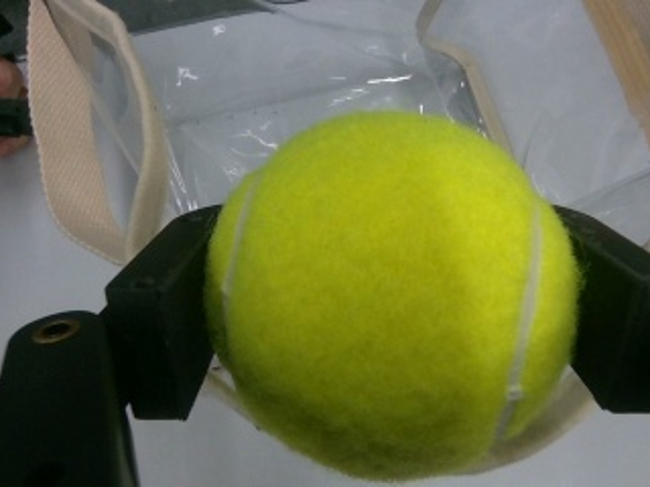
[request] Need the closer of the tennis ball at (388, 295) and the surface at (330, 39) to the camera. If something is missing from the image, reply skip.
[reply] the tennis ball at (388, 295)
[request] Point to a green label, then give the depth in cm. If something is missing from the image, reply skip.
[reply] skip
